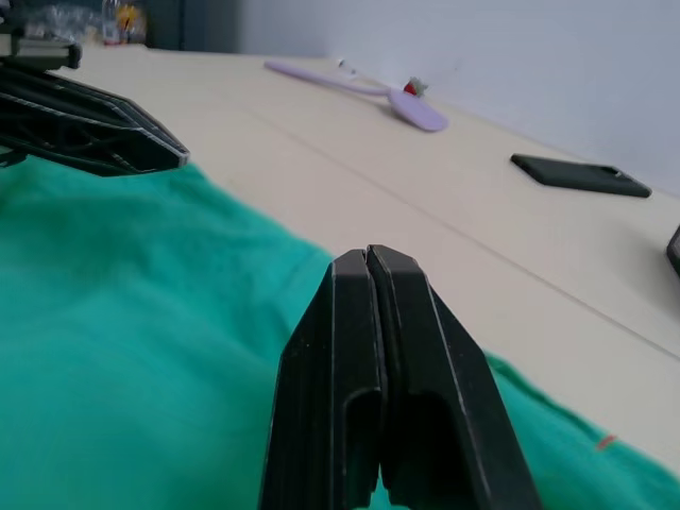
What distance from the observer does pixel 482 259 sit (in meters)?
0.313

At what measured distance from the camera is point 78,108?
0.151 metres

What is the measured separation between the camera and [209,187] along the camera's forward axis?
268 mm

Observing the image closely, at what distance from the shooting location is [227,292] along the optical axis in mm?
198

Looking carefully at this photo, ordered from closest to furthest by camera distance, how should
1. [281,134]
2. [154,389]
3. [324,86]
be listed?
[154,389] < [281,134] < [324,86]

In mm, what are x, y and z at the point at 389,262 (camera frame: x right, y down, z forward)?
(9, 3, 79)

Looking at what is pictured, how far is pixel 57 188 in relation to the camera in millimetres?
219

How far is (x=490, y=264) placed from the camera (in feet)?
1.019

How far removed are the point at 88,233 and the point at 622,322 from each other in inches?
12.68

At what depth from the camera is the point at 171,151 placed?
0.169 m

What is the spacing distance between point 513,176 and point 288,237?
363 millimetres

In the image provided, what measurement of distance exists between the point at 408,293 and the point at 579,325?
0.779 ft

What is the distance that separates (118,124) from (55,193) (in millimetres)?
91

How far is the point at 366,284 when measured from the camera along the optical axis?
2.86 inches

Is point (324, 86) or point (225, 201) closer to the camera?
point (225, 201)

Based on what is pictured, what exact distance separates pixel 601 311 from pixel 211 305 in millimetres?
251

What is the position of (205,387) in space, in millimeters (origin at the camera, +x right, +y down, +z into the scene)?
(-48, 49, 147)

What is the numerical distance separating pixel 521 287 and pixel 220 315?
0.208m

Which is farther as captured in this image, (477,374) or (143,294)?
(143,294)

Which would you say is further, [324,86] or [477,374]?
[324,86]

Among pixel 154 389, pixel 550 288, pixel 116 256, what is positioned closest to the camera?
pixel 154 389

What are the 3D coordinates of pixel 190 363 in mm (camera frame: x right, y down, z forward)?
(-56, 43, 154)

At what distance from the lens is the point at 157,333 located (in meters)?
0.164
